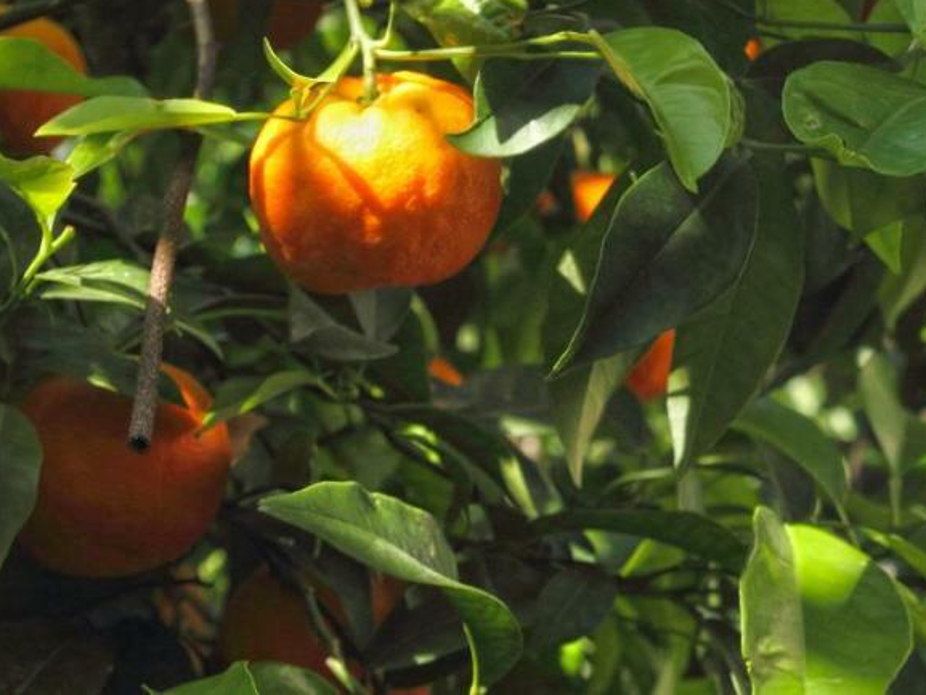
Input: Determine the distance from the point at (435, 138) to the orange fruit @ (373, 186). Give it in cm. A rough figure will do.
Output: 2 centimeters
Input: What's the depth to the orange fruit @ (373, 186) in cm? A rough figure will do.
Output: 87 centimeters
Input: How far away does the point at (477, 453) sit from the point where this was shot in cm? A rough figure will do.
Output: 103 centimeters
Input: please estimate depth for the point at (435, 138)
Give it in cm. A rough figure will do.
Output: 88 centimeters
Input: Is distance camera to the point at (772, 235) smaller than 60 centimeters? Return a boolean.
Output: False
